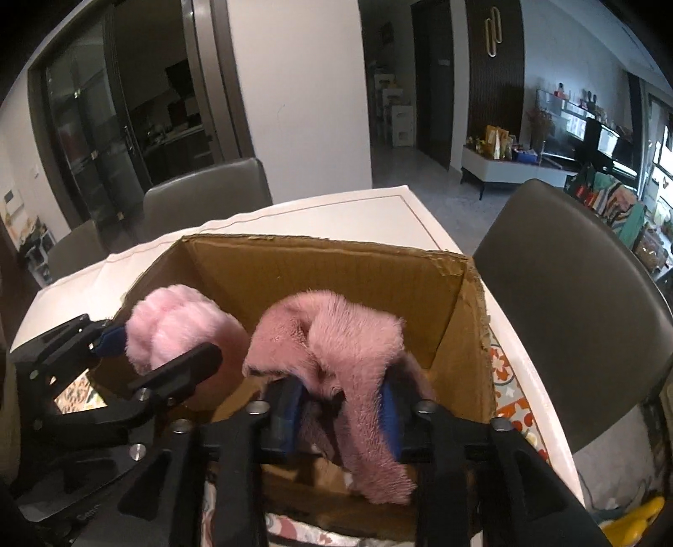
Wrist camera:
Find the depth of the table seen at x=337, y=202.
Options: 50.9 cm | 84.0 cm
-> 50.9 cm
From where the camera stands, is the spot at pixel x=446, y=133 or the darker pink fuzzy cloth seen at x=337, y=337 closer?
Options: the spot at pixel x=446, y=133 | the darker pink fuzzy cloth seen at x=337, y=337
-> the darker pink fuzzy cloth seen at x=337, y=337
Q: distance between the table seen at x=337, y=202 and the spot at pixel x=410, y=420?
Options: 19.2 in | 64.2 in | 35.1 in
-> 19.2 in
